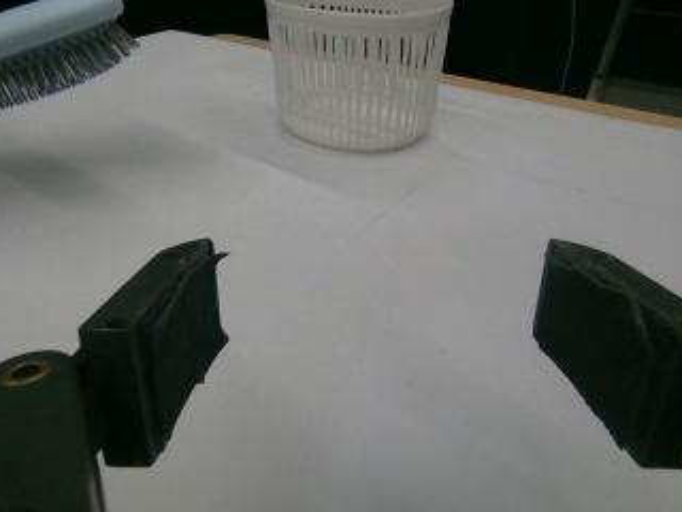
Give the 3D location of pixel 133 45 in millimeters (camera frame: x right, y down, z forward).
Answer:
(-124, -125, 274)

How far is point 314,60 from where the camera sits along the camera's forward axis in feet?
1.001

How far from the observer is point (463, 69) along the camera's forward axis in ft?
5.251

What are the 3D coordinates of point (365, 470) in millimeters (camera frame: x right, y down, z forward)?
(8, 71, 152)

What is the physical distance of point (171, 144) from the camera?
0.352 meters

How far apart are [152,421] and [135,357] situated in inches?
0.47

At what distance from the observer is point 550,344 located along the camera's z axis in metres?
0.096

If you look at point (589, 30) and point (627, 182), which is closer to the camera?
point (627, 182)

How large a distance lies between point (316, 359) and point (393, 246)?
8.6 cm

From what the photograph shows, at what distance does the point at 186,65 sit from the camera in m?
0.513

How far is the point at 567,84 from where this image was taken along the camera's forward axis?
1.491 m

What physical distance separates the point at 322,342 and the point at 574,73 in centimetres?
160.0

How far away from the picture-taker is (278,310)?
21.1cm

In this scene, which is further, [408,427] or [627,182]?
[627,182]

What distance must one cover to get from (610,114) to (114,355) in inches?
20.29

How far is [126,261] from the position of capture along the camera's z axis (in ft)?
0.781

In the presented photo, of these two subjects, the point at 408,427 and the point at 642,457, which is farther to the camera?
the point at 408,427
